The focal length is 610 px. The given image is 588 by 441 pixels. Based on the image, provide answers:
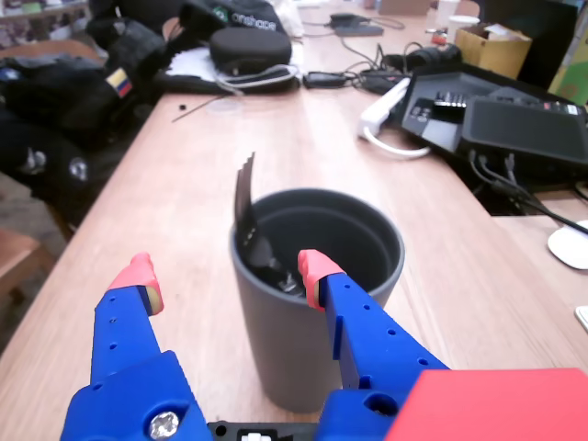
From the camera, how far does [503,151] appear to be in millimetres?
565

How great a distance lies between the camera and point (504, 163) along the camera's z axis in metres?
0.567

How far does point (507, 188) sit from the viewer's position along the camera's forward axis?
54.9 cm

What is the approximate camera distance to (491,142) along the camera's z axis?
1.861ft

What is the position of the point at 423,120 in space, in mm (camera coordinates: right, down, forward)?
(124, -111, 687)

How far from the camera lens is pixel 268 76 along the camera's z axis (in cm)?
80.2

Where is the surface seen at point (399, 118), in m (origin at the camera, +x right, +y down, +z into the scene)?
(0.097, -0.114, 0.690)

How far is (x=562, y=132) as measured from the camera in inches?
22.80

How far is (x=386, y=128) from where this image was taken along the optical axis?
28.51 inches

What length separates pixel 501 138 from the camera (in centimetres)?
57.5

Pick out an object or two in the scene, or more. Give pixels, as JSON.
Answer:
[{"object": "glass", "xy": [277, 357]}, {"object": "fork", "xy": [244, 195]}]
